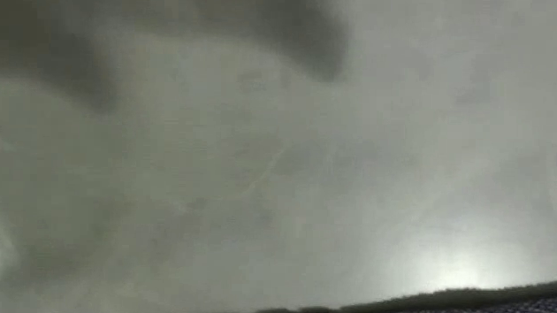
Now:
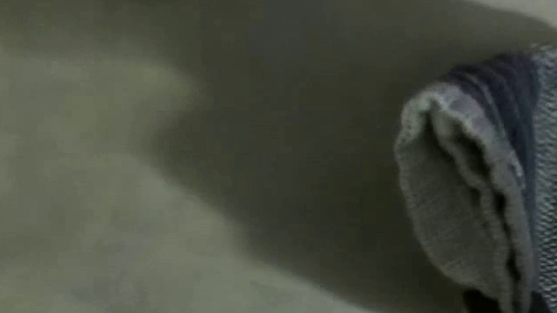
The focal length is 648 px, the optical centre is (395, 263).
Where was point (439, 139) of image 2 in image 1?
moved
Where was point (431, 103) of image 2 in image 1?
moved
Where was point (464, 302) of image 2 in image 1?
on the gripper
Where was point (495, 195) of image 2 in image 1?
moved
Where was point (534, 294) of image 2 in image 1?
on the gripper
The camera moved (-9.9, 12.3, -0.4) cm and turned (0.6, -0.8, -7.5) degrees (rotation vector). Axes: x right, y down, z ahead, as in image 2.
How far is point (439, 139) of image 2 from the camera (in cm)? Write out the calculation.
In image 1: it moved, so can't triangulate
Depth ≈ 14.6 cm
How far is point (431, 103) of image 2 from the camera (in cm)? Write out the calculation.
In image 1: it moved, so can't triangulate
Depth ≈ 14.3 cm
